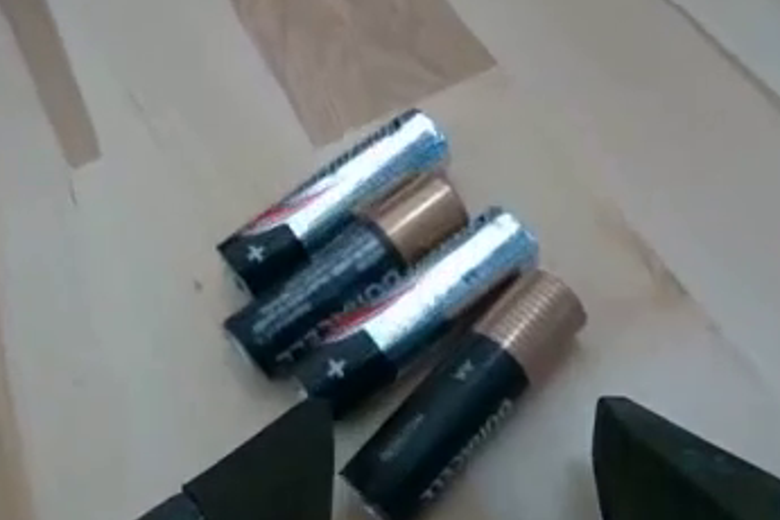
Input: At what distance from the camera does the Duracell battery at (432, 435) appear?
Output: I'd say 116 mm.
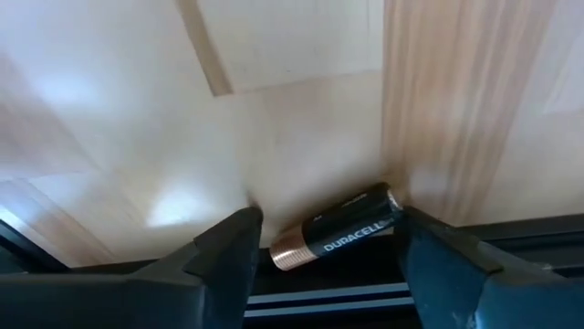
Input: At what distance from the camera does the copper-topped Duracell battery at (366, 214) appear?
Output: I'd say 95 mm.
